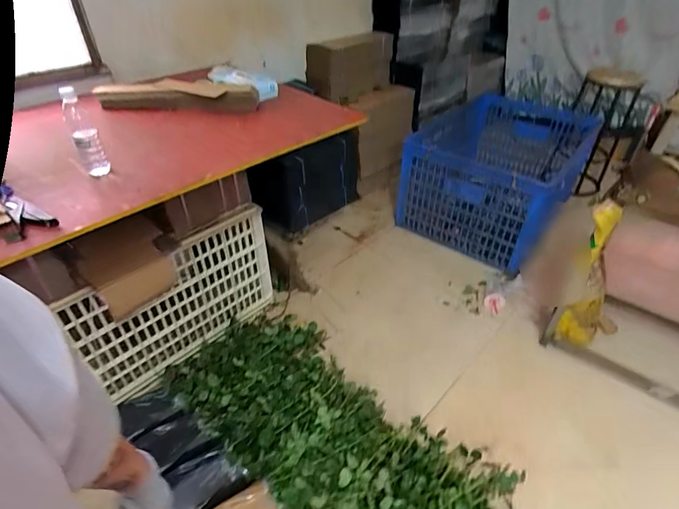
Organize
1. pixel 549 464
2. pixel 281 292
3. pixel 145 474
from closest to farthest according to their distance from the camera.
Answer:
pixel 145 474 → pixel 549 464 → pixel 281 292

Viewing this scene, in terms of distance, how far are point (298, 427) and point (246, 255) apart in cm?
72.4

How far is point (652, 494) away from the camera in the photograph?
1306mm

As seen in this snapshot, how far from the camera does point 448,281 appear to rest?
204.5 cm

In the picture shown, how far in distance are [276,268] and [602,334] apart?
1.609m

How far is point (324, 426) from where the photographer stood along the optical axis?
4.285ft

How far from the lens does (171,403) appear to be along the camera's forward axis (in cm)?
136.9

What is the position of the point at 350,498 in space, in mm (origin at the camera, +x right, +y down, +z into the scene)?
(30, 696, 1134)

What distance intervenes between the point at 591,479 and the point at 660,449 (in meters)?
0.258

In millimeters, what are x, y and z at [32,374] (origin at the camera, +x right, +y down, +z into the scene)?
(-180, 70, 233)

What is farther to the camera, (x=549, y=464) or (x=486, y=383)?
(x=486, y=383)

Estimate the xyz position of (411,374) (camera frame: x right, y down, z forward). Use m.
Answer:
(0.314, 0.521, 1.725)

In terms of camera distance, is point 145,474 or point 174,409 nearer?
point 145,474

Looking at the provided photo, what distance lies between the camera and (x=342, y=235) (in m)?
2.397

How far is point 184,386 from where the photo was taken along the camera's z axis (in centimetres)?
142.1

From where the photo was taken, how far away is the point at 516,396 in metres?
1.636

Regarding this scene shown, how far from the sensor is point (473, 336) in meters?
1.815

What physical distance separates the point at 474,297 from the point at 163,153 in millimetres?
1528

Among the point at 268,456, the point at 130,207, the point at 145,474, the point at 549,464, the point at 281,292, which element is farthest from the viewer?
the point at 281,292

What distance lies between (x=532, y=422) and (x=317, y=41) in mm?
2296

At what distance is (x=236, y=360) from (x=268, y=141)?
807 mm

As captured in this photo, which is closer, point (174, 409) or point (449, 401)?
point (174, 409)

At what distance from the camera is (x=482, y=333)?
1825mm
